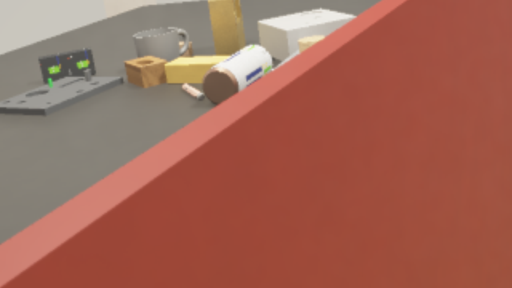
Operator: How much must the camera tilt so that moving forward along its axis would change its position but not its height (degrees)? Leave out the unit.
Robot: 18
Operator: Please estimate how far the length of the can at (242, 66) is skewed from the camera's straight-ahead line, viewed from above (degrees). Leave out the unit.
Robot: 24
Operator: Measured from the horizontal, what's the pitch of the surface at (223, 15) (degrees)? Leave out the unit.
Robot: 90
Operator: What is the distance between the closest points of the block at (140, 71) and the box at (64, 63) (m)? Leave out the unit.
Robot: 0.127
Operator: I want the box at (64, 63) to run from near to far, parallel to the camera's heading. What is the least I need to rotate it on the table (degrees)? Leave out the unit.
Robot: 76
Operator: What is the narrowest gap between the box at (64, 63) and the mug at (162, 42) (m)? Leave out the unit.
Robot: 0.086
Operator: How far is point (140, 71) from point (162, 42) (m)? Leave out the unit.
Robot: 0.108
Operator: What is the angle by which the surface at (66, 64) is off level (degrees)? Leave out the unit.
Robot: 90
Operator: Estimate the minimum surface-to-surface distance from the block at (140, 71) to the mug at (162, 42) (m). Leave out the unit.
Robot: 0.018
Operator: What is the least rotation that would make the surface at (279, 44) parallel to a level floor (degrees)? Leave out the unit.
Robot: 90
